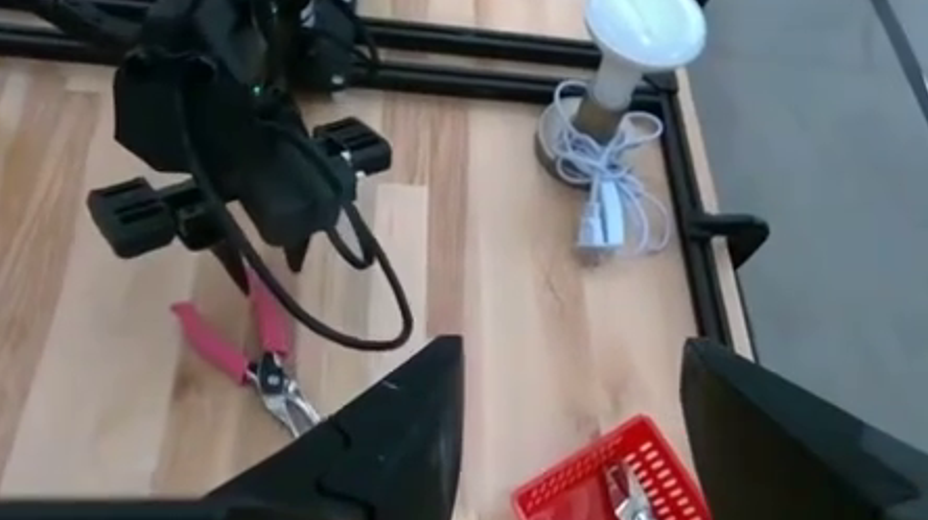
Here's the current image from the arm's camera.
Prompt: Gripper needs to go left or right to reach the red-handled pliers @ (628, 495)? Tell me briefly.
Response: The red-handled pliers @ (628, 495) are positioned to the gripper's right.

Prompt: What is the depth gap between the gripper fingertips and the red-handled pliers @ (628, 495), along the approach direction only? Report lengths in inches. Answer in a sentence.
Response: The gripper's remaining advance to be level with the red-handled pliers @ (628, 495) is 11.0 in.

Prompt: From what the wrist cam shows, up or down to be dead-on the red-handled pliers @ (628, 495)? Answer in a sentence.
Response: To aim directly at the red-handled pliers @ (628, 495), the end effector must shift, in its own camera frame, down.

